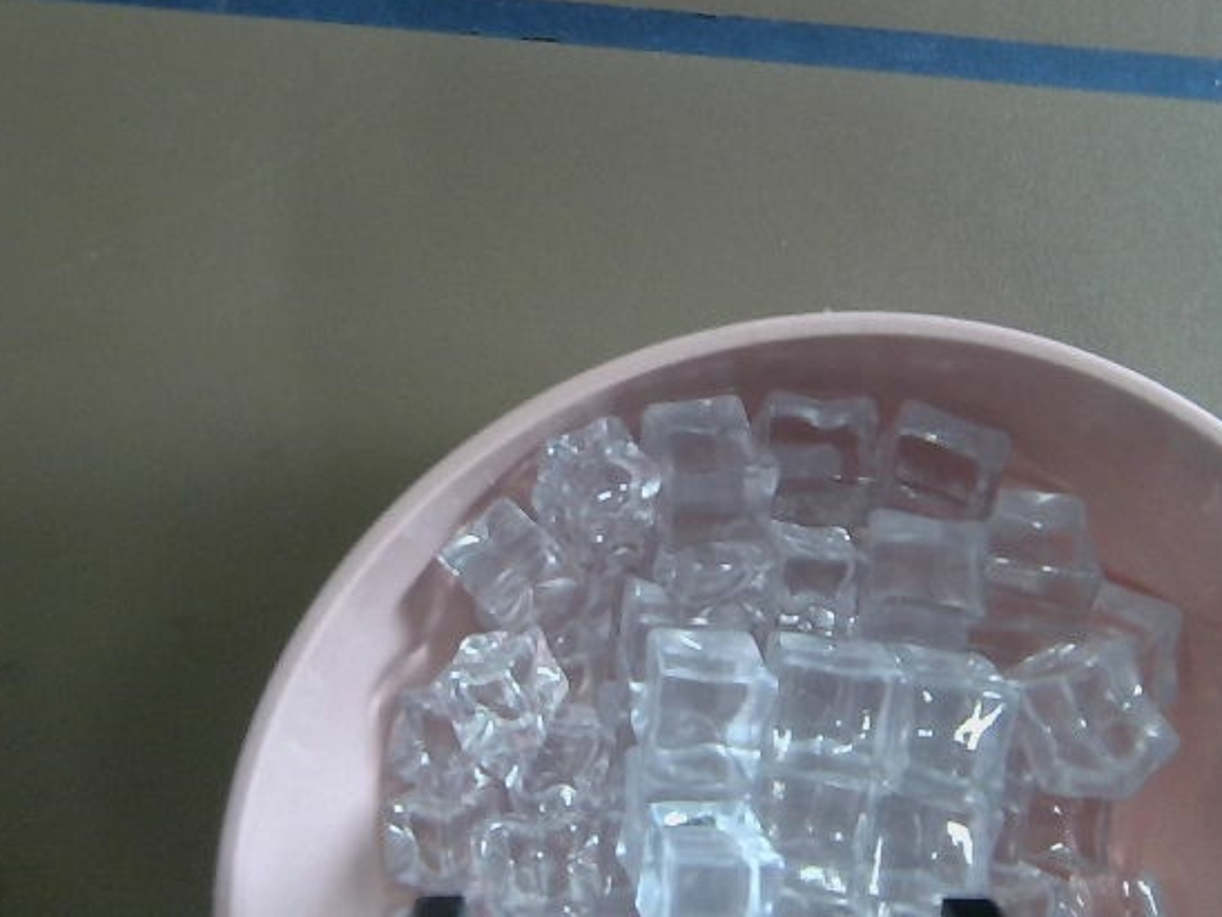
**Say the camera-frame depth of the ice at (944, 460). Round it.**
21cm

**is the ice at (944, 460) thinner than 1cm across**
Nope

